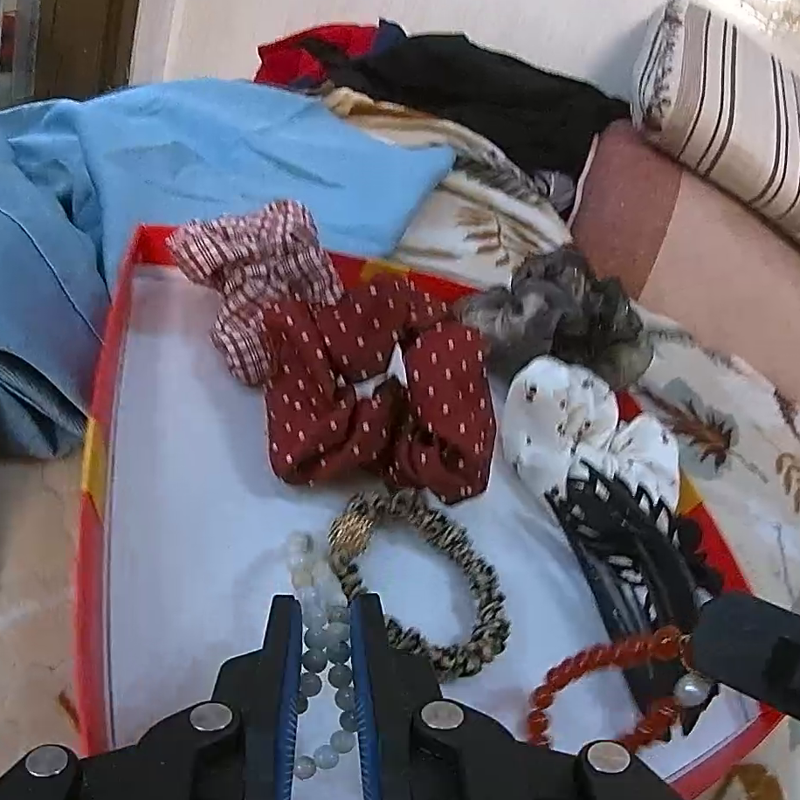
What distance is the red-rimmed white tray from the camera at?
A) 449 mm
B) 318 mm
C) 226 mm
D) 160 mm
D) 160 mm
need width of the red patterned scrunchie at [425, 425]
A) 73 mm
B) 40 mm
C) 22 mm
A) 73 mm
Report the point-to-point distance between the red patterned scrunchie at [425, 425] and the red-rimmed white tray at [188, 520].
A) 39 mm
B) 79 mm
B) 79 mm
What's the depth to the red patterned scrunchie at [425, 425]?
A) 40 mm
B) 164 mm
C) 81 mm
B) 164 mm
